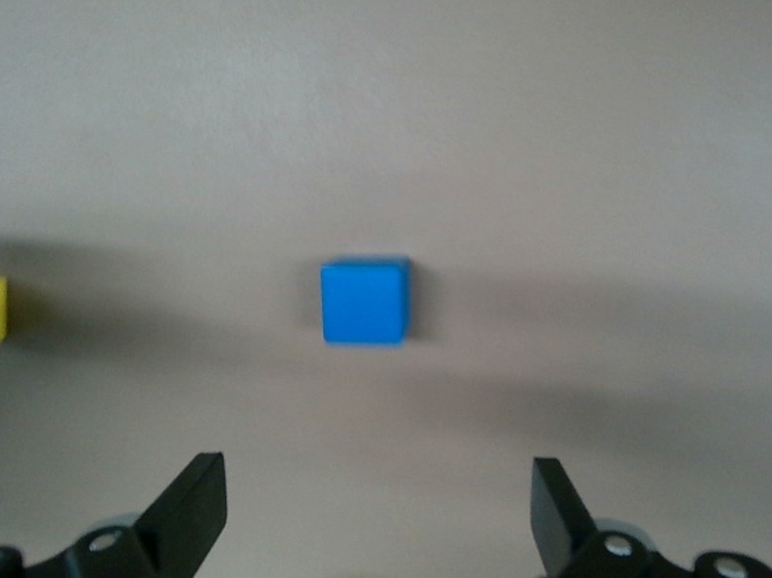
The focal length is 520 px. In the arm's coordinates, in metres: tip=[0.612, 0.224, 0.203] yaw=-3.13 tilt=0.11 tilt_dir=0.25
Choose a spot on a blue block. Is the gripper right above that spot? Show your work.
Blue block: at (365, 290)
Going straight down, the gripper lands at: (432, 323)
Error right in the image ~ -0.037 m
Error up in the image ~ 0.031 m
Image right, in the arm's axes = (cos(yaw), sin(yaw)) = (cos(-3.13), sin(-3.13)) = (-1.000, -0.012)
Image up, in the arm's axes = (-sin(yaw), cos(yaw)) = (0.012, -1.000)
Move = error right * image right + error up * image up = -0.037 * (-1.000, -0.012) + 0.031 * (0.012, -1.000) = (0.037, -0.031) m
Target = tip + move = (0.612, 0.224) + (0.037, -0.031) = (0.649, 0.193) m
Length of the move = sqrt(0.037**2 + (-0.031)**2) = 0.048 m
Lined up (within 0.02 m)? 0.048 >= 0.02, so no
